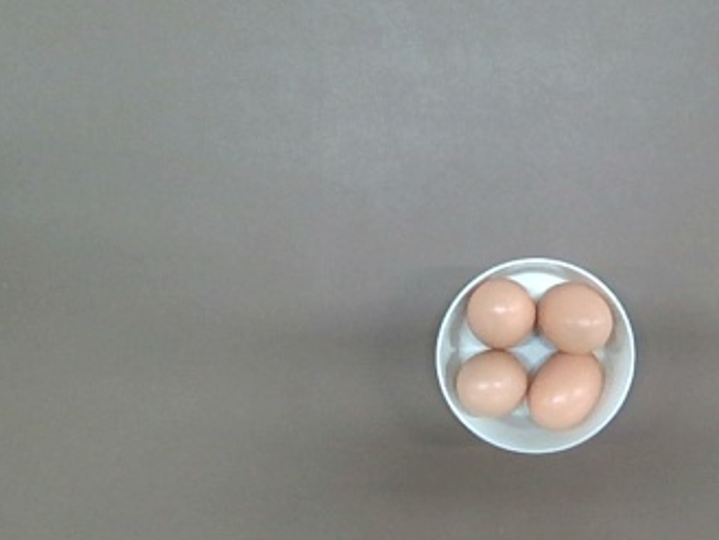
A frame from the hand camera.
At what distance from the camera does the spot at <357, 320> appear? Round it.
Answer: ~56 centimetres.
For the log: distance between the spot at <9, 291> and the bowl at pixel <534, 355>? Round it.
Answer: ~34 centimetres.
